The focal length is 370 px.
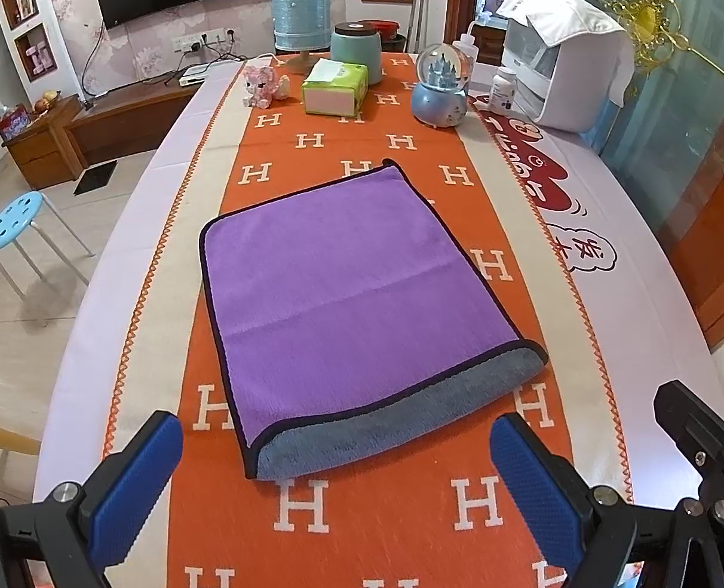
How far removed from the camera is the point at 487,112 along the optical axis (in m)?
0.67

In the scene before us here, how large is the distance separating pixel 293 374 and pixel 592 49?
0.74 meters

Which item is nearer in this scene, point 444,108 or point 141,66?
point 444,108

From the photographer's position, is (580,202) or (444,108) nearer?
(580,202)

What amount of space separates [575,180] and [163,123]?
2095 millimetres

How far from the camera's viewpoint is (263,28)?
170.2cm

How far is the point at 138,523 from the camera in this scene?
0.221 feet

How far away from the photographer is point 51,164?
163.1 cm

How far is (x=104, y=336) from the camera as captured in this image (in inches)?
13.47

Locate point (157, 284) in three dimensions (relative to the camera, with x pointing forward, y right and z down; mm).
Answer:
(386, -240, -14)

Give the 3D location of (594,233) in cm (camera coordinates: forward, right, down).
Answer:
(47.4, 35.4, -9.5)

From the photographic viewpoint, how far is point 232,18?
5.299 ft

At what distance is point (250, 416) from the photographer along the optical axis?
299 millimetres

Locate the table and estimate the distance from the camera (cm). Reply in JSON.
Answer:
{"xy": [634, 325], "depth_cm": 37.9}

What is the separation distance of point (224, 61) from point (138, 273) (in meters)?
2.01

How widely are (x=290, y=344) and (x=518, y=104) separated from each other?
0.72 metres

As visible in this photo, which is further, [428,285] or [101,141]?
[101,141]

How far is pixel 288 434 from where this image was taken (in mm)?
280
